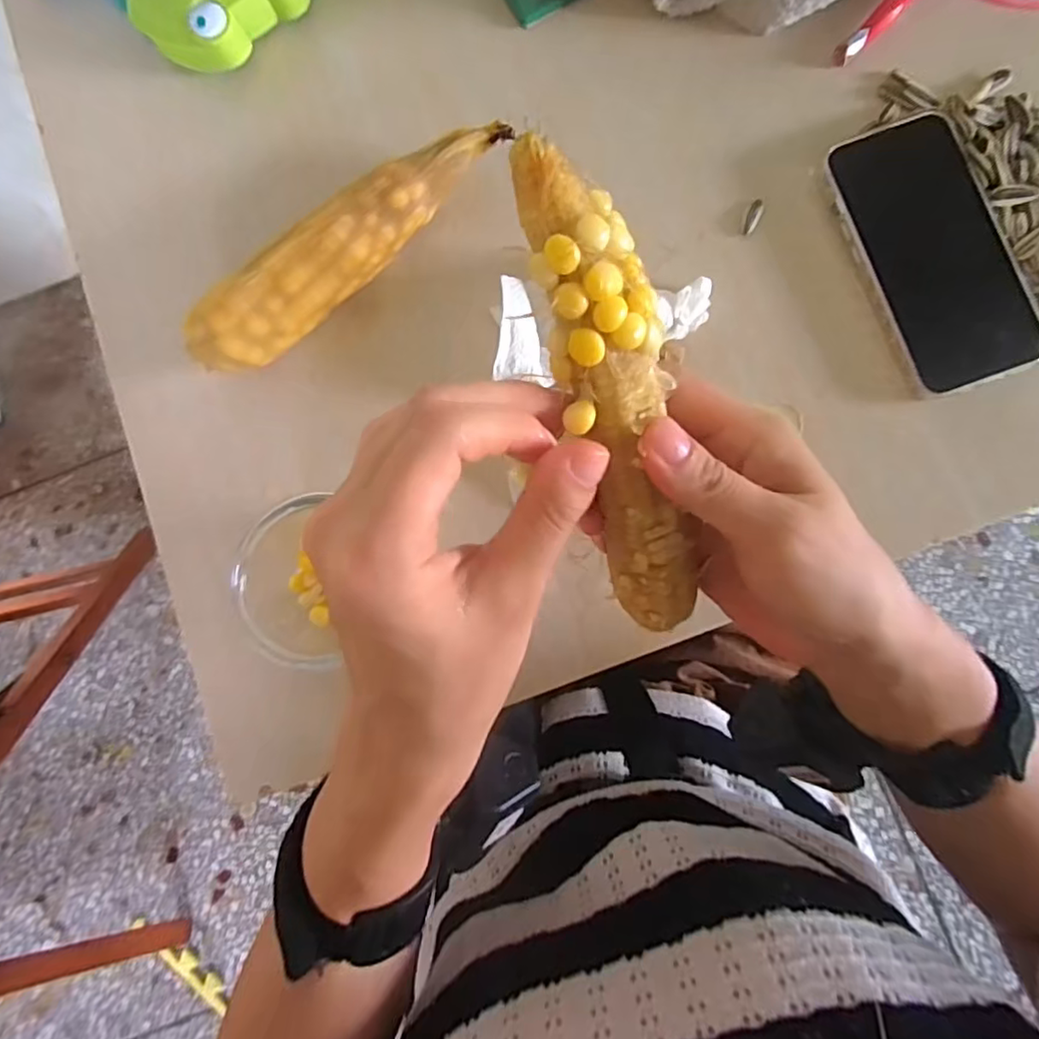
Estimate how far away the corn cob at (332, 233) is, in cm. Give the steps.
Endpoints: (196, 360), (505, 124)
Actual size: about 20.7 cm
Size in pixels = sqrt((505 - 196)^2 + (360 - 124)^2) = 389 px
Focal length: about 600 px
Depth = focal length * actual size / size in pixels = 600 * 20.7 / 389 = 31.9 cm
